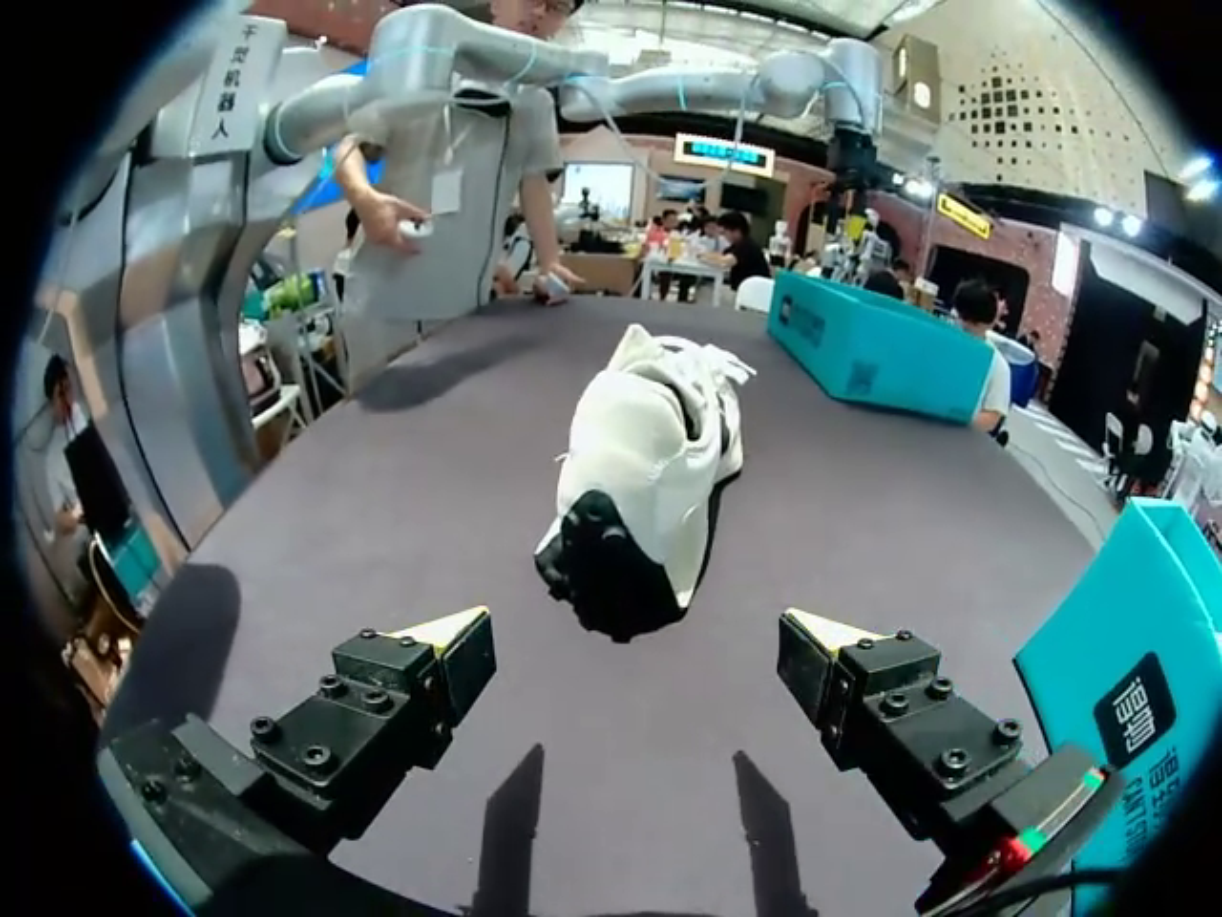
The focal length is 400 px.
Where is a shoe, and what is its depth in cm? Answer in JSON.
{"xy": [655, 434], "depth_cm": 16.6}
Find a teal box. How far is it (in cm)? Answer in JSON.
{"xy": [875, 352], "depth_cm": 45.8}
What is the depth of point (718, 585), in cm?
23.0
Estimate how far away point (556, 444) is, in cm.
35.0
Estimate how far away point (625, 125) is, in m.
4.945
